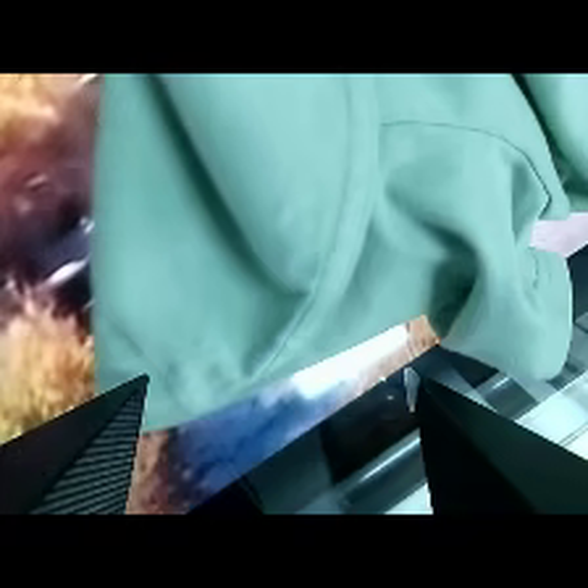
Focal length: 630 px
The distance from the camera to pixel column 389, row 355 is 11 inches.
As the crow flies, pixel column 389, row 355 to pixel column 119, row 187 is 6 inches.
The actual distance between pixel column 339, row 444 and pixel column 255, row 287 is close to 5 inches.
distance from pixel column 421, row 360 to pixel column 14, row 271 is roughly 7 inches
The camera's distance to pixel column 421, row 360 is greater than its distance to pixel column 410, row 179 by 3 inches.
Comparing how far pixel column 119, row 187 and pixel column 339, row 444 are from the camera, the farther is pixel column 339, row 444.
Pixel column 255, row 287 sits 9 inches from the camera.
